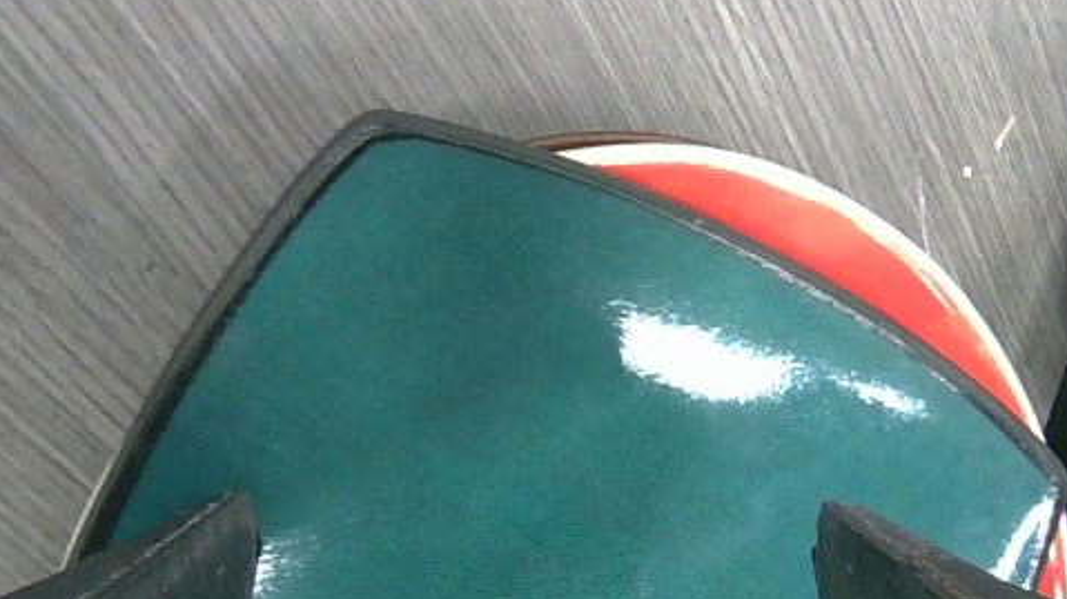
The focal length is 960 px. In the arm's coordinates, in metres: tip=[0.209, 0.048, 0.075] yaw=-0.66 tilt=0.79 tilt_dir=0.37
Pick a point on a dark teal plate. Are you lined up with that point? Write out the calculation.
Dark teal plate: at (537, 406)
Going straight down, the gripper lands at: (482, 486)
Gap right in the image ≈ 0.010 m
Gap up in the image ≈ 0.014 m
Image right, in the arm's axes = (cos(yaw), sin(yaw)) = (cos(-0.66), sin(-0.66)) = (0.790, -0.613)
Image up, in the arm's axes = (-sin(yaw), cos(yaw)) = (0.613, 0.790)
Move = gap right × image right + gap up × image up = 0.010 × (0.790, -0.613) + 0.014 × (0.613, 0.790) = (0.016, 0.005) m
Goal = tip + move = (0.209, 0.048) + (0.016, 0.005) = (0.225, 0.053) m
Length of the move = √(0.016² + 0.005²) = 0.017 m
Lined up (within 0.02 m)? 0.017 < 0.02, so yes
